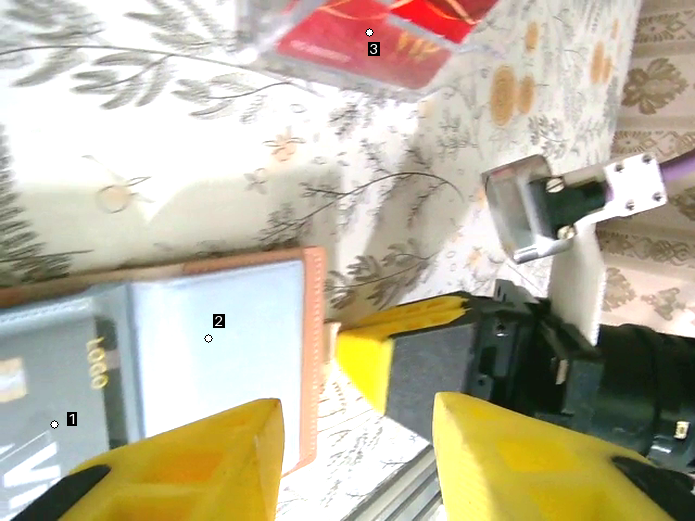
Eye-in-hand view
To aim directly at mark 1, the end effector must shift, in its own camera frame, down.
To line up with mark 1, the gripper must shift left.
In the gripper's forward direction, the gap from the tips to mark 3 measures 9.7 centimetres.
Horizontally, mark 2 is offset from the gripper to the left.
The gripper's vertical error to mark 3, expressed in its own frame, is 7.9 centimetres up.
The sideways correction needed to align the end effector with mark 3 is 0.4 centimetres to the right.
